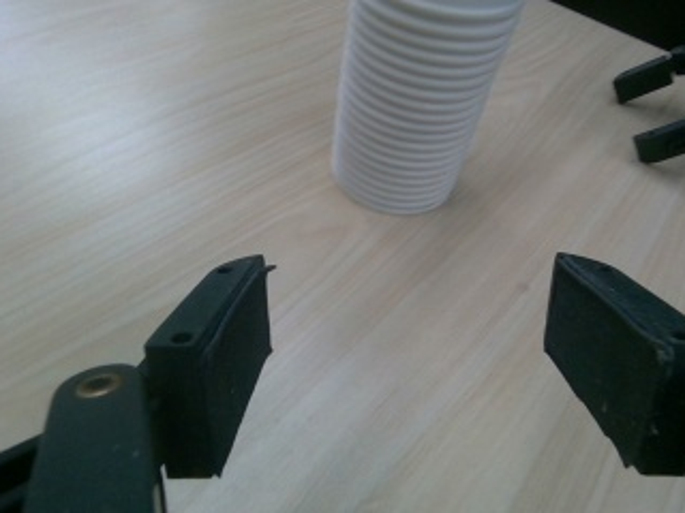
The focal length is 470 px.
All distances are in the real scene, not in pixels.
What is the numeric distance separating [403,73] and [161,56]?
21.0cm

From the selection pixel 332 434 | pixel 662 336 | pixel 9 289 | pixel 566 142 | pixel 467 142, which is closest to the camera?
pixel 662 336

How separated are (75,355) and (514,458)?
0.562ft

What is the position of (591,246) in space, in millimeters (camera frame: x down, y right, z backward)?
(-5, 140, -254)

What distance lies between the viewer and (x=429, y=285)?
22.2cm

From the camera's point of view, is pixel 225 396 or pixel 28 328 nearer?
pixel 225 396

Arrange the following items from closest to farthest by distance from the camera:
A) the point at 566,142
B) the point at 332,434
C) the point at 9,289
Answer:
the point at 332,434
the point at 9,289
the point at 566,142

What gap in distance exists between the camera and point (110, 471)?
0.052m

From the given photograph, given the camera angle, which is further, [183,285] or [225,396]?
[183,285]

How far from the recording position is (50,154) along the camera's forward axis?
24.9 centimetres

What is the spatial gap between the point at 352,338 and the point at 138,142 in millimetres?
167

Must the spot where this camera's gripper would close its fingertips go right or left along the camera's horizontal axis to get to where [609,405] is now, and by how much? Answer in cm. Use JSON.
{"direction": "right", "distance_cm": 3.1}

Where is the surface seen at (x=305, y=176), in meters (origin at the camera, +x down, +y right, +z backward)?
(-0.045, -0.021, -0.262)

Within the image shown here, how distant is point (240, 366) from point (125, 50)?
317 millimetres

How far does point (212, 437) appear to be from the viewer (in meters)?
0.071

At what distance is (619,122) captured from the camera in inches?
13.68

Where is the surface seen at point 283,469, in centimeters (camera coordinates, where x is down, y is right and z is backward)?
(7.4, -2.0, -16.2)

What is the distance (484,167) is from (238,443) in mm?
213

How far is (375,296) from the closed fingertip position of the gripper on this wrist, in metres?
0.102

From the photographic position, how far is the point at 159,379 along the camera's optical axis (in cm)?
6.9

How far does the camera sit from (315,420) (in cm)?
17.4

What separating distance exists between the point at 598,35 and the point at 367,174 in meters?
0.378

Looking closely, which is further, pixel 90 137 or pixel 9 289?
pixel 90 137

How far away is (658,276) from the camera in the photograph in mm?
244

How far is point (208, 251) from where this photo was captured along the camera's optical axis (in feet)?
0.721

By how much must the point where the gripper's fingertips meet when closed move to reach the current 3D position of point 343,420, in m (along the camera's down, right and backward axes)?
(0.054, -0.014, -0.063)

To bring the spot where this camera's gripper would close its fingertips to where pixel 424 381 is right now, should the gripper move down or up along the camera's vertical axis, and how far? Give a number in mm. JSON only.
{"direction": "down", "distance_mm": 44}
